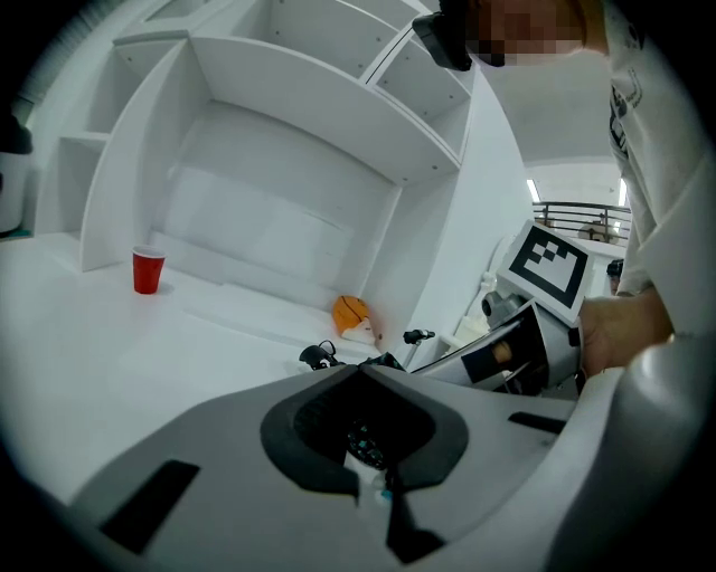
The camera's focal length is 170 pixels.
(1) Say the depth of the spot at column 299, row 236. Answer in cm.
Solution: ~49.3 cm
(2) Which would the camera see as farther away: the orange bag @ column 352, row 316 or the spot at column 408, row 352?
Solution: The spot at column 408, row 352
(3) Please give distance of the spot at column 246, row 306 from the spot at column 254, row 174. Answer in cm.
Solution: ~37.6 cm
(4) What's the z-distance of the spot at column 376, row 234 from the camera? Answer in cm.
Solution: ~58.8 cm
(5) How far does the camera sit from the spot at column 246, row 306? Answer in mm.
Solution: ~364 mm
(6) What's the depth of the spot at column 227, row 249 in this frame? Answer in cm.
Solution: ~41.8 cm
